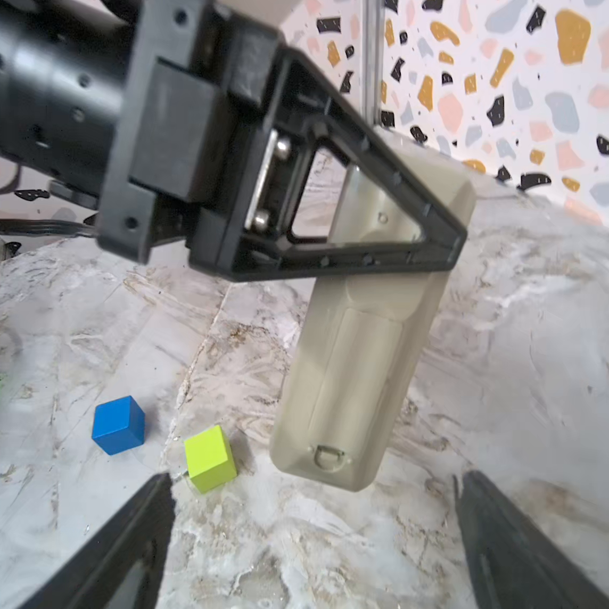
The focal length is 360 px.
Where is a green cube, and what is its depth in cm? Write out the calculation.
Position in the image: (208, 461)
Edges: (196, 435), (220, 486)
Span in the image = √((220 - 196)² + (486 - 435)²) = 56 px
Physical span ≈ 4.1 cm
Distance = focal length × physical span / span in the image = 360 × 4.1 / 56 = 26.4 cm
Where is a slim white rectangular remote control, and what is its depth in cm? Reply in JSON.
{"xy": [355, 368], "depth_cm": 13.8}
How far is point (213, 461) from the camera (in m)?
0.269
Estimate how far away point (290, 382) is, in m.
0.148
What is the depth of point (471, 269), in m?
0.436
